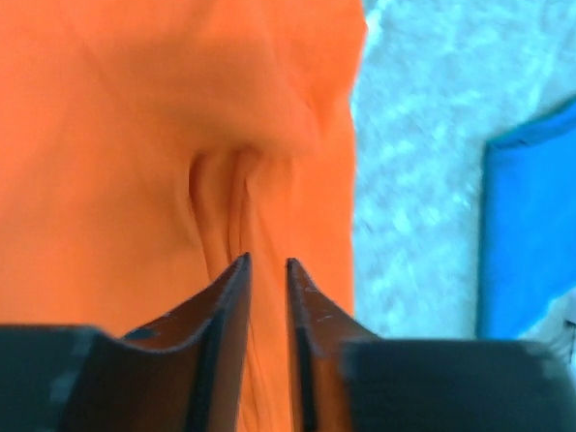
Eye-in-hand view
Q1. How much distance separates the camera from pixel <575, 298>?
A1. 56.2 cm

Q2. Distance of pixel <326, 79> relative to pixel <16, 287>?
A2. 17.9 cm

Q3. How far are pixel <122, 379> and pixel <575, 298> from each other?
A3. 69.6 cm

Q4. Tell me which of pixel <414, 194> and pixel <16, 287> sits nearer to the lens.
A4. pixel <16, 287>

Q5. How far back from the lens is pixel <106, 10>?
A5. 14.9 cm

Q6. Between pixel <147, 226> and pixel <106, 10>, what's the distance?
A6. 9.3 cm

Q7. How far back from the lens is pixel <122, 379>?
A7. 3.9 cm

